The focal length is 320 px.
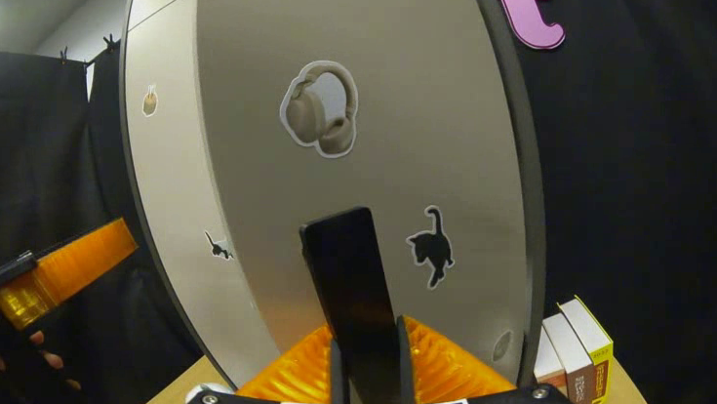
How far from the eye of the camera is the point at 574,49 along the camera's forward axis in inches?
22.22

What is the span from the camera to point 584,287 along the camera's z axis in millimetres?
672

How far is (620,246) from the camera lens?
616 millimetres

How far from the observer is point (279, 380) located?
0.088 m

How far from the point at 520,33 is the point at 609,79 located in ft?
0.915

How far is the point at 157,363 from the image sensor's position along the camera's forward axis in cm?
74.5

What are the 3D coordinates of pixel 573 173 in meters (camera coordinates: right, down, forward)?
(0.534, -0.071, 0.638)

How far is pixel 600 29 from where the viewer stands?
1.701 feet

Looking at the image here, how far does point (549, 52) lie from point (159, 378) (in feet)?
5.259

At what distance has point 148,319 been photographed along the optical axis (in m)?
0.794

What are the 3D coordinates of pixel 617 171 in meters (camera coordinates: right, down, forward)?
(0.666, -0.073, 0.591)

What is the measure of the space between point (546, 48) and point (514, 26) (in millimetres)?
105

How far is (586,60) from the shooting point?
559 mm

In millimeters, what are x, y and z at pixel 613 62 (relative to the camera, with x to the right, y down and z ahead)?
(673, -400, 531)

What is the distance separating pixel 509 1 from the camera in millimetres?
583
